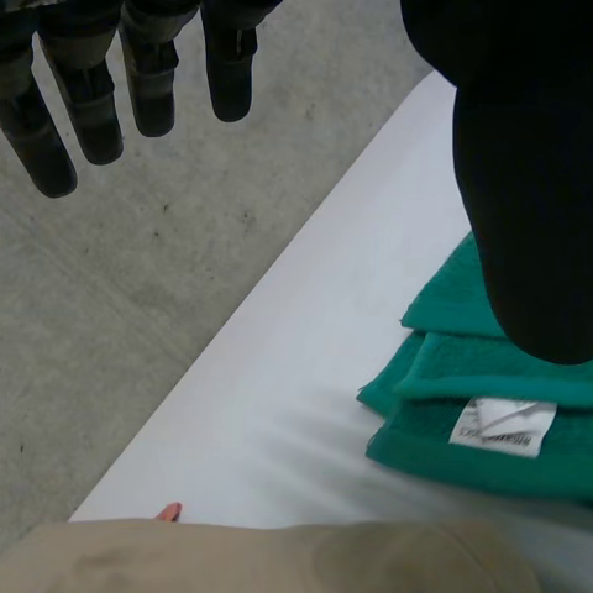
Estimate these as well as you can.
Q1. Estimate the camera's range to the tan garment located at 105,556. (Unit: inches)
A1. About 11.4 inches.

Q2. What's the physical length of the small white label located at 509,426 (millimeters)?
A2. About 40 millimeters.

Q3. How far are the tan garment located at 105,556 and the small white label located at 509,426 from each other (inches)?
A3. About 9.4 inches.

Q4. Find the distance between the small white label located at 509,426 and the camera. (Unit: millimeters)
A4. About 231 millimeters.

